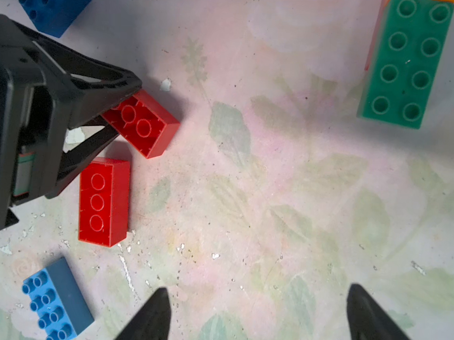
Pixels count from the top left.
(1) For the green brick @ [415, 20], the stationary target, which direction must the red lego brick @ [103, 178] be moved horizontally in the image?
Solution: right
(2) If the gripper picked up the red lego brick @ [103, 178], would it bring it closer to the camera or farther from the camera to place it at the green brick @ [415, 20]?
Solution: closer
(3) In screen terms, is the red lego brick @ [103, 178] up or down from the green brick @ [415, 20]?
Solution: down
